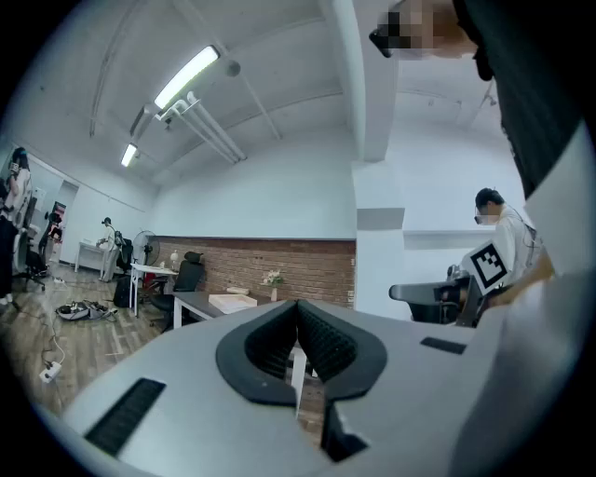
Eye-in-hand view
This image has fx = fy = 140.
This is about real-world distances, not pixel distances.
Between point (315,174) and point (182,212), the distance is 2.67 meters.
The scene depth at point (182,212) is 2.37 meters.
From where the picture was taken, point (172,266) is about 1.99 meters away.
